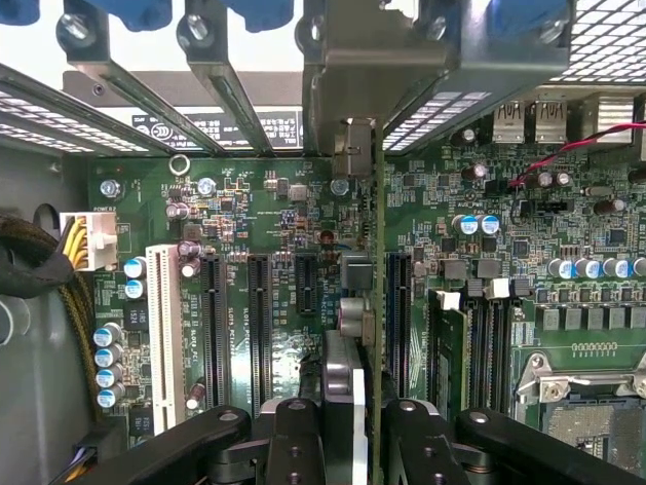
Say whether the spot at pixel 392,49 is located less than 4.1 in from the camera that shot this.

yes

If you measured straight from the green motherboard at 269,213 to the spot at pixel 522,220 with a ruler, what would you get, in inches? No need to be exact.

5 in

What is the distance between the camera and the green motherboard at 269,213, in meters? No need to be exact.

0.18 m

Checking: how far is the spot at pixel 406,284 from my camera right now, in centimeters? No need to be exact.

17 cm

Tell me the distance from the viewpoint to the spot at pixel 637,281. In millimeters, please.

188 mm

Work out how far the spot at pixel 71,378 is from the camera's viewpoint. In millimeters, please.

170 mm

